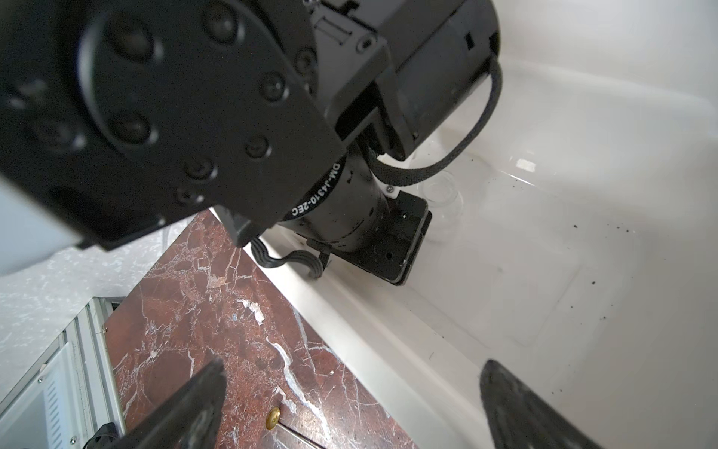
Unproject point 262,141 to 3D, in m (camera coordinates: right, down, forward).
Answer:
(-0.021, -0.019, 0.060)

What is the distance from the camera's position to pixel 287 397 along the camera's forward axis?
0.287 metres

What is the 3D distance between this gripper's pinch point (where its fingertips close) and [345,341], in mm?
21

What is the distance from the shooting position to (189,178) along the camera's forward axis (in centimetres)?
5.5

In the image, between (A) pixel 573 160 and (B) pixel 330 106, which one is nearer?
(B) pixel 330 106

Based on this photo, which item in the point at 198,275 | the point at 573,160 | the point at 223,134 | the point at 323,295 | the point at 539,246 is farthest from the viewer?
the point at 198,275

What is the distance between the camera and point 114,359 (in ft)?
1.309

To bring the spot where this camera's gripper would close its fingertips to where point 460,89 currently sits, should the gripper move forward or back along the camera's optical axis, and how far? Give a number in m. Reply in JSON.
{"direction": "forward", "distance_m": 0.019}

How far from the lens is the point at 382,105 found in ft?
0.323

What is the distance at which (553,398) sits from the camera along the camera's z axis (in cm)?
20.9

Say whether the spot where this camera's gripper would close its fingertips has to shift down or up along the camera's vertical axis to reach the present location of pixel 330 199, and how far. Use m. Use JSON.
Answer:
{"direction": "up", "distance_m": 0.061}

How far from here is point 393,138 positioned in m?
0.113

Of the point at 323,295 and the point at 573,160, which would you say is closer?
the point at 323,295

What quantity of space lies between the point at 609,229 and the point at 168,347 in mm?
548

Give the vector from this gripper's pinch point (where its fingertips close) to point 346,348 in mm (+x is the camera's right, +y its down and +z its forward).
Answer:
(0, 1, 20)

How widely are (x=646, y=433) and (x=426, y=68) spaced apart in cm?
28.9

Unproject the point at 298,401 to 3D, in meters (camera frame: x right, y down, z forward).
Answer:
(-0.057, 0.182, 0.281)

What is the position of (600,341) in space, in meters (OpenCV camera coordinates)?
(0.210, 0.089, 0.211)

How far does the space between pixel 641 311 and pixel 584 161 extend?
0.123m

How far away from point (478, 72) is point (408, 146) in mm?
42

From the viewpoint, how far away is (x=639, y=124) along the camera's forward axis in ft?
0.563

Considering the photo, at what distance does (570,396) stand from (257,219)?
11.01 inches

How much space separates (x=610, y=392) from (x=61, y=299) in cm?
74.2

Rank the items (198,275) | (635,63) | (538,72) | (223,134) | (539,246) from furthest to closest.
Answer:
(198,275), (539,246), (538,72), (635,63), (223,134)

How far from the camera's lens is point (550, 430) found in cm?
6.2

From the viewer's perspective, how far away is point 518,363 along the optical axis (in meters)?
0.224
